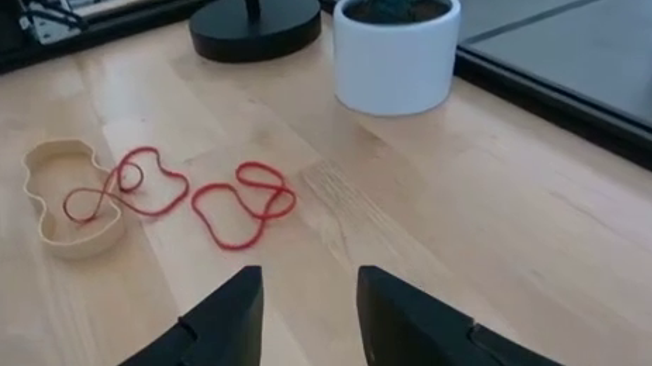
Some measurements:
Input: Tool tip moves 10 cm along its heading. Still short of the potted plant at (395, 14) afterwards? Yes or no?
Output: Yes.
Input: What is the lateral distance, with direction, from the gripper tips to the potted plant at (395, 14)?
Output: Right by 9.1 cm.
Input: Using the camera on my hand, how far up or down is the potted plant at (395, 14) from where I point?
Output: Up by 7.1 cm.
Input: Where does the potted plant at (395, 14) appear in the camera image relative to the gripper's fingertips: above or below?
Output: Above.
